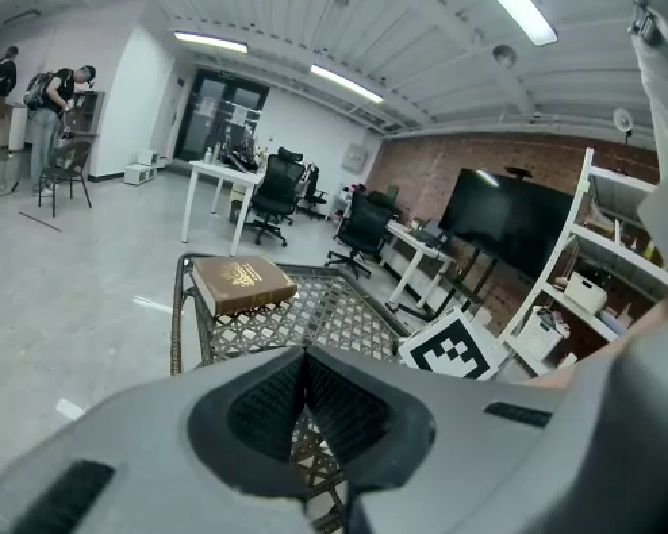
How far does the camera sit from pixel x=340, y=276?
2.6 ft.

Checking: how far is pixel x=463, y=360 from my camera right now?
0.5 ft.

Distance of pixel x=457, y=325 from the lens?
0.5 ft.

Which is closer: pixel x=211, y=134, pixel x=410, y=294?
Pixel x=410, y=294.

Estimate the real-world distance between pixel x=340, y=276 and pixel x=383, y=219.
6.9 ft.

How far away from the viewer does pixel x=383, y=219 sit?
8.9 ft.

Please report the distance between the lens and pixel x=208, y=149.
4.5 ft.

